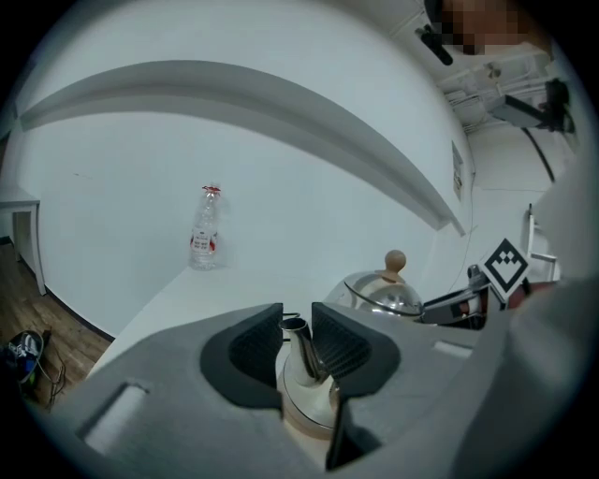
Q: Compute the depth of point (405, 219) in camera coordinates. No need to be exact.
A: approx. 79 centimetres
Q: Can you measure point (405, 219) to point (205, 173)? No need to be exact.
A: approx. 109 centimetres
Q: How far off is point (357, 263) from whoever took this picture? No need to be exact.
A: approx. 71 centimetres
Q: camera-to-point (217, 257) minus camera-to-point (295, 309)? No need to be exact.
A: approx. 9 centimetres
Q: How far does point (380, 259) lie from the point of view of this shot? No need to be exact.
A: approx. 77 centimetres
